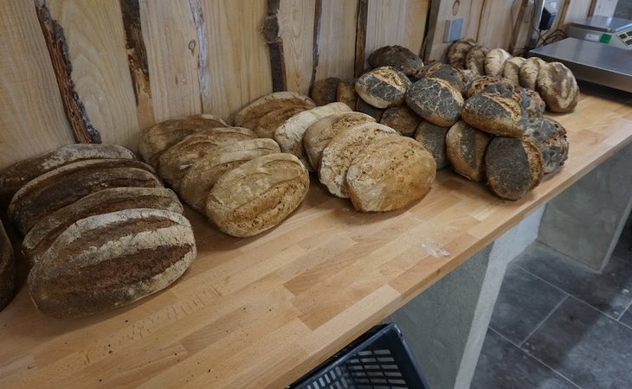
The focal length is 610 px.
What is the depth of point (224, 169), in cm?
105.6
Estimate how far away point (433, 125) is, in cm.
122.3
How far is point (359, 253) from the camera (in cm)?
102.1
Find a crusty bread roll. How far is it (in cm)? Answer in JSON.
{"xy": [112, 262], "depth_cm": 87.4}
